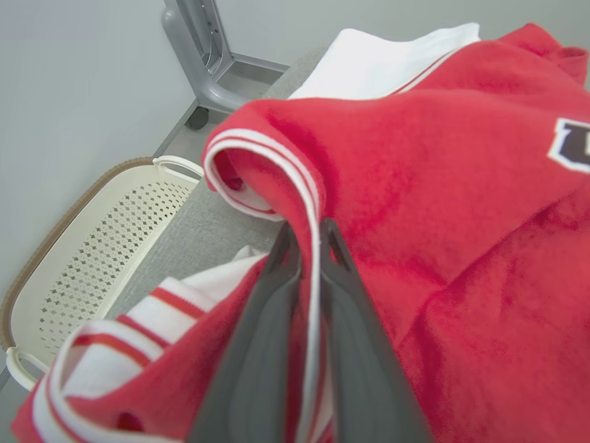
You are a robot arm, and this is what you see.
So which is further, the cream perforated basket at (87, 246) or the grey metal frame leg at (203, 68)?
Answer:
grey metal frame leg
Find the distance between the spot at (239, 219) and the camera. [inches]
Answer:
6.5
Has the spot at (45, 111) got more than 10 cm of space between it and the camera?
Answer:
Yes.
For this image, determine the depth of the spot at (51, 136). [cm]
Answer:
36.9
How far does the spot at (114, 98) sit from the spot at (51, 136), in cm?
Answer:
10.6
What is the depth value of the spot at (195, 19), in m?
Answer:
0.549
